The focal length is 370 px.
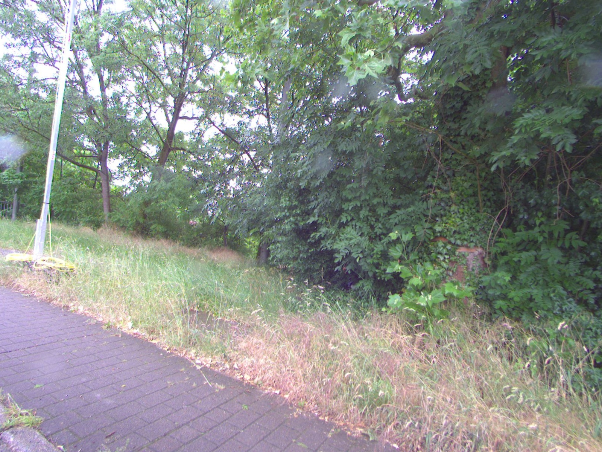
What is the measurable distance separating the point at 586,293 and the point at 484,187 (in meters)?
1.36

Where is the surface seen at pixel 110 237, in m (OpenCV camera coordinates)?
(-7.02, 0.42, 13.32)

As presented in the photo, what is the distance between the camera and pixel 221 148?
12550 millimetres

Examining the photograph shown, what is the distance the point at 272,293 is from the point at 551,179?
389 centimetres

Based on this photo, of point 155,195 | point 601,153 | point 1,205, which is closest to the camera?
point 601,153

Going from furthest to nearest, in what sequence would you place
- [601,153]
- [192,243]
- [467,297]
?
[192,243], [601,153], [467,297]

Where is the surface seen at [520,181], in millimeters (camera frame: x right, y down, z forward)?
(2550, -498, 4504)

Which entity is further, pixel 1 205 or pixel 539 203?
pixel 1 205

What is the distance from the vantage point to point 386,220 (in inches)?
181

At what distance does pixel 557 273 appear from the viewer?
3.74 metres

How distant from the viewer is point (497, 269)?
14.1ft

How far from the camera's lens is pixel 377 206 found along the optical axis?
4.52 meters

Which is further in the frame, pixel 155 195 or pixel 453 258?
pixel 155 195

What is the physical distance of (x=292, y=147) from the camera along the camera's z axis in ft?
16.3

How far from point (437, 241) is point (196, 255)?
33.7 ft

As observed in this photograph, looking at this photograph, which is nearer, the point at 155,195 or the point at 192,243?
the point at 155,195

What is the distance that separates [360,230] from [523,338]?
197 cm

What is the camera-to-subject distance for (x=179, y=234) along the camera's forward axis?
641 inches

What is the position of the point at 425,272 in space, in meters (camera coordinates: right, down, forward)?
(1.33, 0.48, 4.08)

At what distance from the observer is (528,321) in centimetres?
375

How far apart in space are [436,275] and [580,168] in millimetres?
1812

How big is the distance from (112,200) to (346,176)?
16105 millimetres

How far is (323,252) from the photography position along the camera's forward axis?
19.3ft
